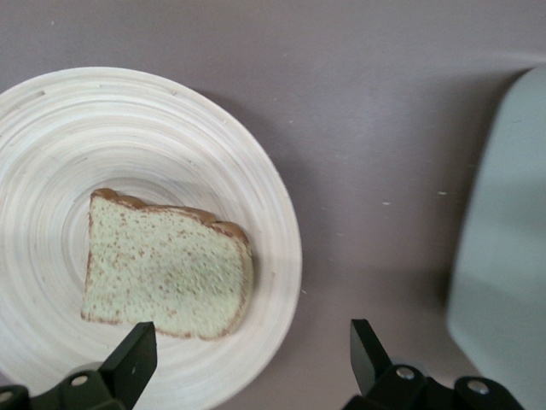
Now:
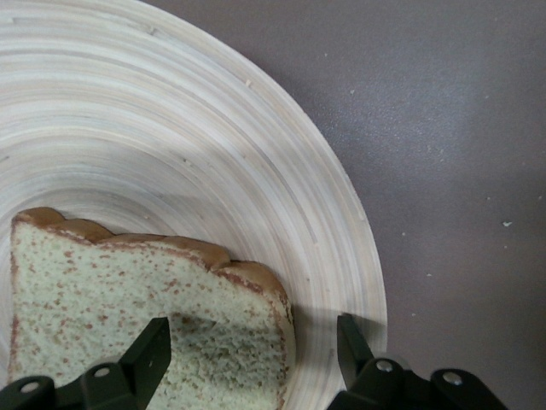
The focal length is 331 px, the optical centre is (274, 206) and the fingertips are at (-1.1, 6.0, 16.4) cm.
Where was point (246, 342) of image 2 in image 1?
[223, 266]
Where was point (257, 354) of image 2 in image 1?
[229, 272]
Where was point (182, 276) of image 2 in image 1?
[188, 228]
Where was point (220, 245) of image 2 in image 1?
[210, 212]
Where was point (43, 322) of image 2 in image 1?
[106, 255]
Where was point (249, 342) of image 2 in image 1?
[225, 266]
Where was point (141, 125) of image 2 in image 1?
[165, 141]
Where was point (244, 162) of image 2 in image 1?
[224, 164]
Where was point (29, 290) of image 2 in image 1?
[98, 236]
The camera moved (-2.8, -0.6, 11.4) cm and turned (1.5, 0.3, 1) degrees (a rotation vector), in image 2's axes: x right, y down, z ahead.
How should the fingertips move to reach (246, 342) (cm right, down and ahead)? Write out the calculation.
Same point in image 1: (223, 266)
Lens distortion: small
Without the rotation = (223, 266) rotated by (-1.5, -0.3, -1) degrees = (222, 276)
Shift in y = 276 - 342 = -66 px
Pixels from centre = 276 - 206 = 70 px
Depth = (focal length * move down - pixels from centre * move ahead) / shift = (331 * (-0.6) - 70 * 11.4) / (-66) = (-198.6 - 798) / (-66) = -996.6 / (-66) = 15.1 cm
Right of the camera = (x - centre x) * depth / focal length = (246 - 274) * 15.1 / 331 = -1.3 cm
Down from the camera = (y - centre y) * depth / focal length = (342 - 206) * 15.1 / 331 = 6.2 cm
From the fingertips = (right, down, depth) - fingertips = (-1.3, 6.2, 15.1) - (-1.1, 6.0, 16.4) = (-0.2, 0.2, -1.3) cm
Between the fingers? yes
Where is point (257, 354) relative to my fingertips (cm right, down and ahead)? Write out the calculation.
Same point in image 1: (229, 272)
Lens distortion: small
Without the rotation = (229, 272) rotated by (-1.5, -0.3, -1) degrees = (228, 282)
Shift in y = 282 - 354 = -72 px
Pixels from centre = 282 - 206 = 76 px
Depth = (focal length * move down - pixels from centre * move ahead) / shift = (331 * (-0.6) - 76 * 11.4) / (-72) = (-198.6 - 866.4) / (-72) = -1065 / (-72) = 14.8 cm
Right of the camera = (x - centre x) * depth / focal length = (257 - 274) * 14.8 / 331 = -0.8 cm
Down from the camera = (y - centre y) * depth / focal length = (354 - 206) * 14.8 / 331 = 6.6 cm
From the fingertips = (right, down, depth) - fingertips = (-0.8, 6.6, 14.8) - (-1.1, 6.0, 16.4) = (0.3, 0.6, -1.6) cm
Between the fingers? yes
